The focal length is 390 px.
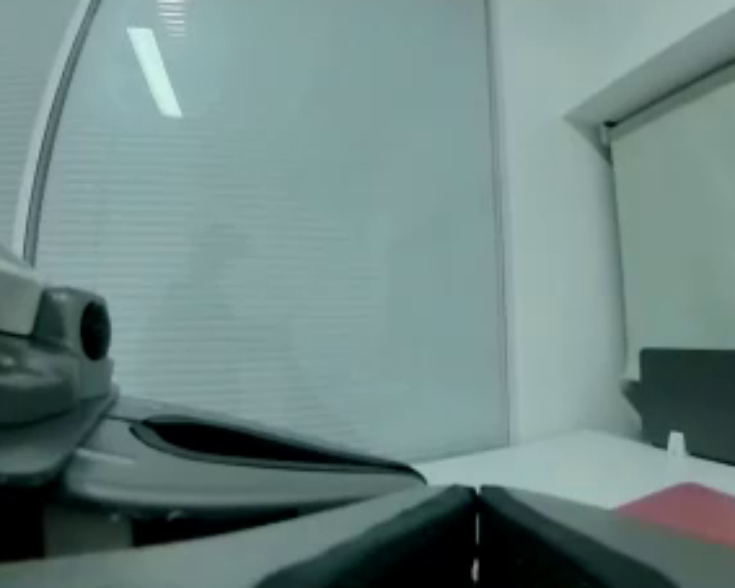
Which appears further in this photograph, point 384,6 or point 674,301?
point 384,6

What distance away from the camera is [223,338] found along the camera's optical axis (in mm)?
894

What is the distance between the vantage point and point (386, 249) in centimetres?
99.0

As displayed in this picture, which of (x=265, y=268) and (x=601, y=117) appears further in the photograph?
(x=601, y=117)

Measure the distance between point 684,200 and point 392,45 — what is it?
96.1cm

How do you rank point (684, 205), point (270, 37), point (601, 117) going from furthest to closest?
point (601, 117) → point (270, 37) → point (684, 205)

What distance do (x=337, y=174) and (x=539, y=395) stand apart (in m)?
0.809

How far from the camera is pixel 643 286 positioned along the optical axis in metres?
0.975

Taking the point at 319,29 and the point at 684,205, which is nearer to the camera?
the point at 684,205

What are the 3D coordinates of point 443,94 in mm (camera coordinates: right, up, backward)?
(204, 593, -1072)

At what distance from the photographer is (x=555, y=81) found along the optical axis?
1.142 m

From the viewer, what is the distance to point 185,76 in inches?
36.36

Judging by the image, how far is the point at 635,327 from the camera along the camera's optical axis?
39.39 inches

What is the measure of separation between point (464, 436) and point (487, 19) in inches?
52.98

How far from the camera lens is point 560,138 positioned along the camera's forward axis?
1119 millimetres

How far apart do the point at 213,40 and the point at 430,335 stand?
964mm

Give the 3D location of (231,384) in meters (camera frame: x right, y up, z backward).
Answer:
(-0.308, -0.199, -0.886)

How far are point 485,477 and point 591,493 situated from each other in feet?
0.740

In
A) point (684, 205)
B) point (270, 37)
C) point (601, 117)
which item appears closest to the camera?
point (684, 205)

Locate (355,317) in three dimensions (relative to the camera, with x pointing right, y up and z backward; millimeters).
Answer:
(-29, -56, -958)

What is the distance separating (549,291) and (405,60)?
80.7 centimetres

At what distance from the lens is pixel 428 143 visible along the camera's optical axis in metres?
1.045

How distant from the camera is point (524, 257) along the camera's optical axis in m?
1.045
